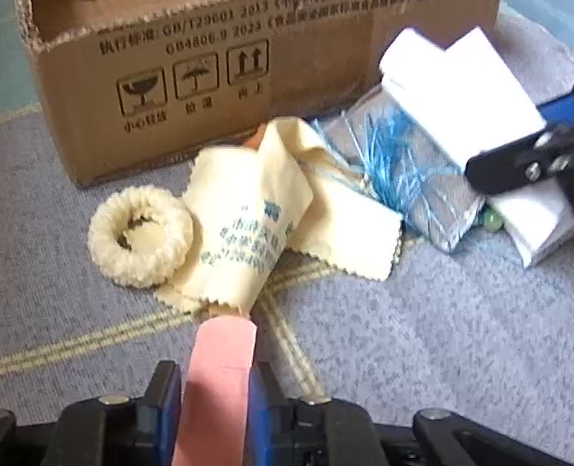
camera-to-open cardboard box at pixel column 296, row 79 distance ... 10 in
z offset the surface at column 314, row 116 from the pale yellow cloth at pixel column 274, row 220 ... 3 in
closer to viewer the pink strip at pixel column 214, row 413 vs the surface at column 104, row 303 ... The pink strip at pixel column 214, row 413
